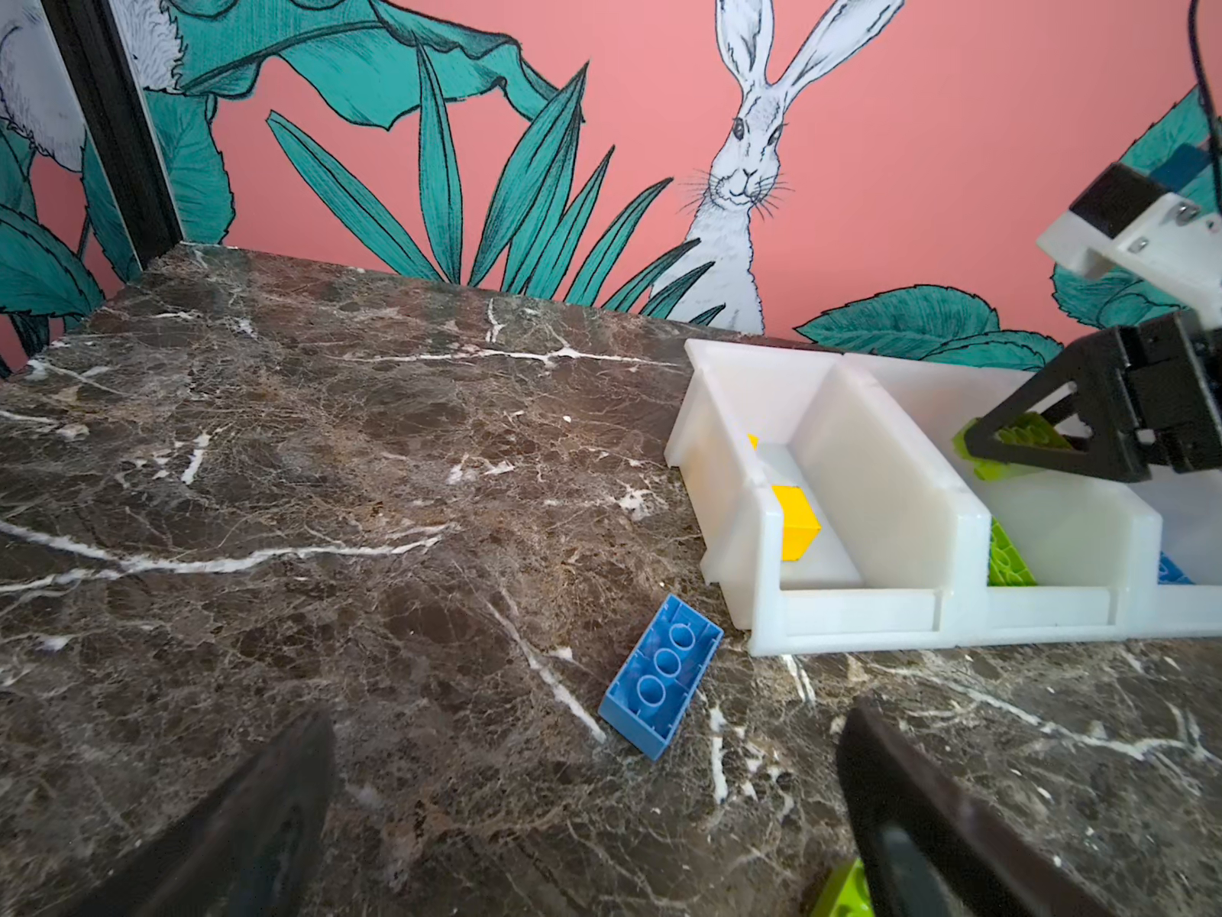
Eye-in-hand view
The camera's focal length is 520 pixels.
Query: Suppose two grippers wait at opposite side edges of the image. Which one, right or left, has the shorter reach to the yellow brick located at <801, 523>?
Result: Right
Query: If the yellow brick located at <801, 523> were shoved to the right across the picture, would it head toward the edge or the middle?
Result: The edge
